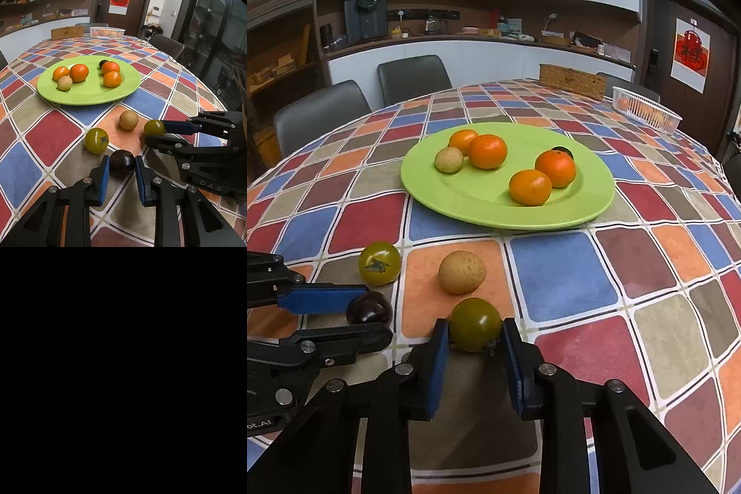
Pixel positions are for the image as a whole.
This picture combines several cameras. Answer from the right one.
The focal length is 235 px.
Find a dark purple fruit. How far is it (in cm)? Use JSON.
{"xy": [369, 309], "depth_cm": 11.7}
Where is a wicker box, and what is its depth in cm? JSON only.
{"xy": [572, 81], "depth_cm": 60.9}
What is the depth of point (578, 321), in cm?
13.2
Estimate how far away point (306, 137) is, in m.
0.590
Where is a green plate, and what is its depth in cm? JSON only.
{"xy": [491, 205], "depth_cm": 17.8}
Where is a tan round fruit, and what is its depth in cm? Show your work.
Pixel: (462, 272)
Edge pixels: (437, 273), (486, 273)
Size in the image = 486 - 437 = 49 px
Real size ≈ 2.9 cm
Depth = focal length * real size / size in the image = 235 * 2.9 / 49 = 13.9 cm
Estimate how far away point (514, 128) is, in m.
0.280
